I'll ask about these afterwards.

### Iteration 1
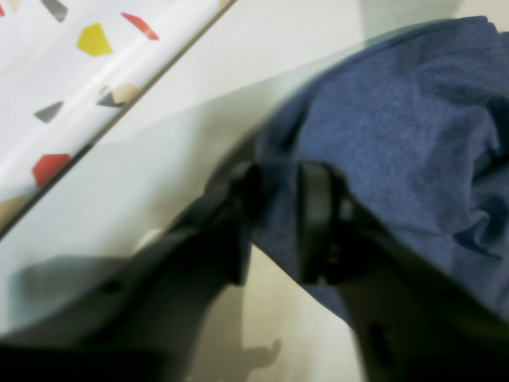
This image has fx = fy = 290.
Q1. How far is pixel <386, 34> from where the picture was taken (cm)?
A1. 20.6 cm

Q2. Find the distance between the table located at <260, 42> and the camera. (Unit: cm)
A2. 16.7 cm


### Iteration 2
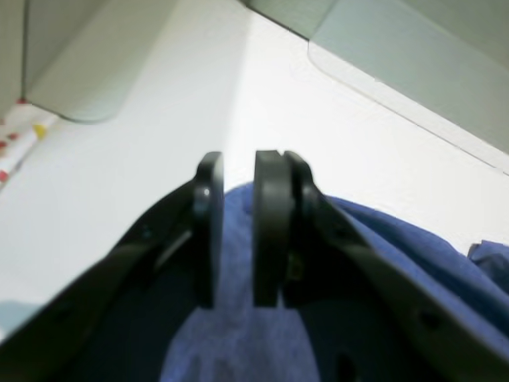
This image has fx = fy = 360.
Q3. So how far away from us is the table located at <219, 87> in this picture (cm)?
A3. 38.7 cm

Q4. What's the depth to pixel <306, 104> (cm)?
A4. 44.0 cm

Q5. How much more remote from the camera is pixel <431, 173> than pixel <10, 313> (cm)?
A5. 28.3 cm


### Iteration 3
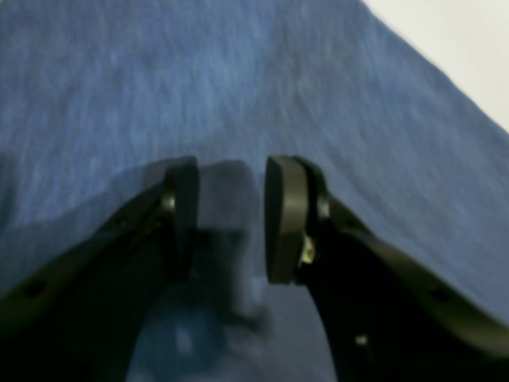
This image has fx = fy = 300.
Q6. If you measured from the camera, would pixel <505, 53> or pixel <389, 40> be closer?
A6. pixel <389, 40>


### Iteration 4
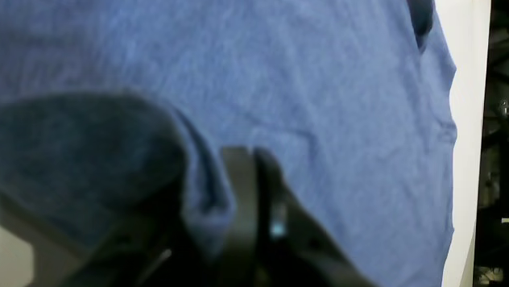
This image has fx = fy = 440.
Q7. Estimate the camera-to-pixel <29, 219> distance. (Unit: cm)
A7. 18.3 cm

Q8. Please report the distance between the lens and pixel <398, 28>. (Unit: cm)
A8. 53.3 cm

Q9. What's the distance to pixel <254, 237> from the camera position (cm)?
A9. 9.2 cm

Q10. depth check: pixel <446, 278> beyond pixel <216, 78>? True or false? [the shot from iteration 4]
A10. true

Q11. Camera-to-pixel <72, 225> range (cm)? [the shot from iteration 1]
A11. 13.6 cm

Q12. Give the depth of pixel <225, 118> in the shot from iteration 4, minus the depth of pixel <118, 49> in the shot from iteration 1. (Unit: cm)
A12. 16.2 cm

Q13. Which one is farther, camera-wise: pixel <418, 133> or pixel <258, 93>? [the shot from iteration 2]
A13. pixel <418, 133>

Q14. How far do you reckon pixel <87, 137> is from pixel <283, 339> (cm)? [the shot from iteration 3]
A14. 13.6 cm

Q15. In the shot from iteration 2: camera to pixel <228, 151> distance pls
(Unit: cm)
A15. 33.5 cm

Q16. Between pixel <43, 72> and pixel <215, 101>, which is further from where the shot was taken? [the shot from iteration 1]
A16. pixel <215, 101>

